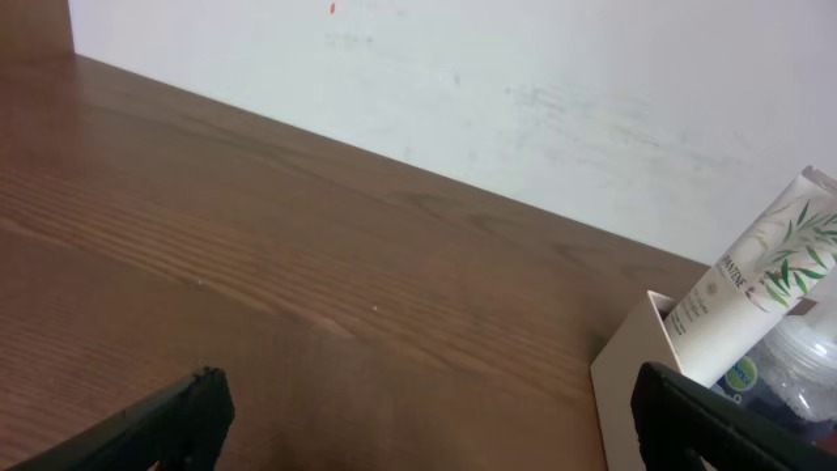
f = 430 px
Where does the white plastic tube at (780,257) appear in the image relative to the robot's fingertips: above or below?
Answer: The white plastic tube at (780,257) appears above the robot's fingertips in the image.
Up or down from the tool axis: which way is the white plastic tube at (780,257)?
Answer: Shift down.
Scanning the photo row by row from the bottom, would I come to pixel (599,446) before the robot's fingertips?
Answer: Yes.
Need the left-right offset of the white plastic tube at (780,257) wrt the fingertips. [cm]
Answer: I'd say 20.4 cm to the right.
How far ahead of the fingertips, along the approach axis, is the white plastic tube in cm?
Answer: Looks like 14.0 cm.
